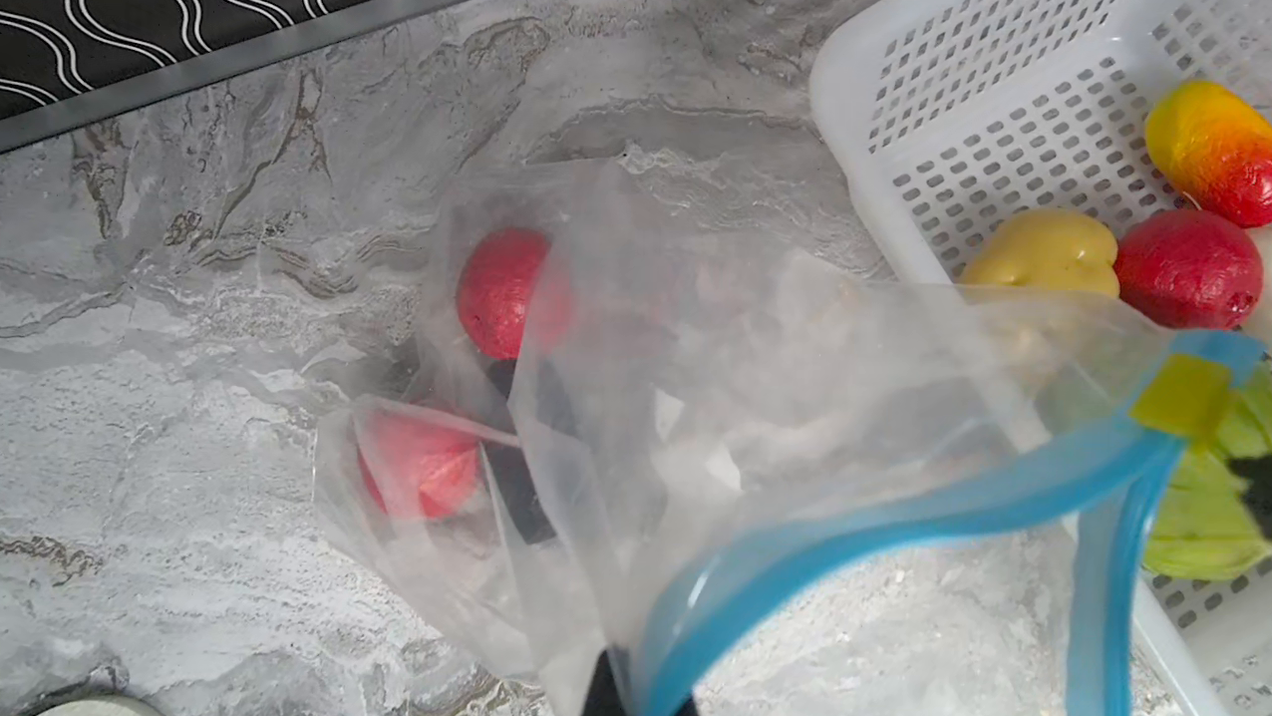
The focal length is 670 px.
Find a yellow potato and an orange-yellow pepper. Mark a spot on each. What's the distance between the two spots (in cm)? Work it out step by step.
Yellow potato: pixel (1045, 254), depth ≈ 31.6 cm
Orange-yellow pepper: pixel (1219, 153), depth ≈ 33.6 cm
Difference in the image plane ≈ 11.2 cm
Depth difference = 33.6 - 31.6 = 2.0 cm
Straight-line distance = √(difference in the image plane² + depth difference²) = √(11.2² + 2.0²) = 11.4 cm
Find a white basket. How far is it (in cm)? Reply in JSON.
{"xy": [827, 90], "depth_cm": 28.9}
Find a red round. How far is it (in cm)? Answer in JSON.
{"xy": [511, 307], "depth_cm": 33.0}
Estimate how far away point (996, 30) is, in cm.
34.1
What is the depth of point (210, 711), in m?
0.340
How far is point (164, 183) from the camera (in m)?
0.409
